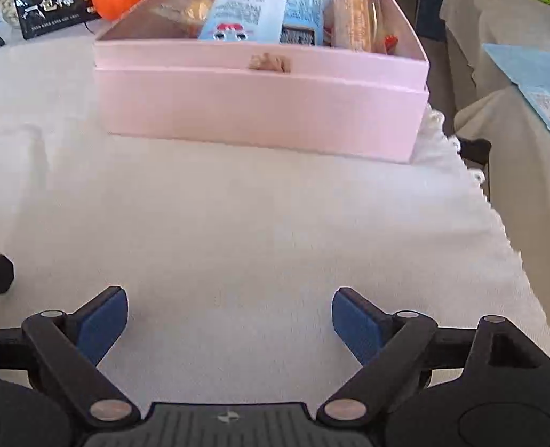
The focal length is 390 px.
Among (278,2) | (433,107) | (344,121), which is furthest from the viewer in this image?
(433,107)

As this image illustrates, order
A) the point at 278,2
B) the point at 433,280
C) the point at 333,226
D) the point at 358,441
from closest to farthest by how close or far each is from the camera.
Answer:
the point at 358,441 → the point at 433,280 → the point at 333,226 → the point at 278,2

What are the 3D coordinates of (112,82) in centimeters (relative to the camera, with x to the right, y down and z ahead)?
(-9.6, -8.4, 21.2)

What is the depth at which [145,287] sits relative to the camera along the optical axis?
0.551 feet

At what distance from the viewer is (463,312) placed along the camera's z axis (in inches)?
6.39

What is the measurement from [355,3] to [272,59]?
0.120m

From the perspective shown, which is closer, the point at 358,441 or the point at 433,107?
the point at 358,441

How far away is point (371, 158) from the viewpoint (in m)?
0.234

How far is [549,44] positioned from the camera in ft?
2.274

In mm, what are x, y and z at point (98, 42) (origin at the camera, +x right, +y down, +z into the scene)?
(-100, -105, 196)

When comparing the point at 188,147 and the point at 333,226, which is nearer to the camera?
the point at 333,226

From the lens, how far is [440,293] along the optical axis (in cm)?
17.1

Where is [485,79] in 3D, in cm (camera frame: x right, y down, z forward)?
(46.0, -29.7, 72.9)

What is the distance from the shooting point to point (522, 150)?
50.2 centimetres

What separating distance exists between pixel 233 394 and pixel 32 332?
0.276ft

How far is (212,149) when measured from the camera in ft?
0.770

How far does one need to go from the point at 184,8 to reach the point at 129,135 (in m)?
0.125

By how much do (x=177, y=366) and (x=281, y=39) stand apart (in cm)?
21.0

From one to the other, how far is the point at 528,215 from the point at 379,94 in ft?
1.186

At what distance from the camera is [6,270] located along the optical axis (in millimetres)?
148

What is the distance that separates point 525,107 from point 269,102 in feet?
1.681

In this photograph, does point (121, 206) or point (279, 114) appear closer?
point (121, 206)

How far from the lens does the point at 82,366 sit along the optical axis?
0.067 m
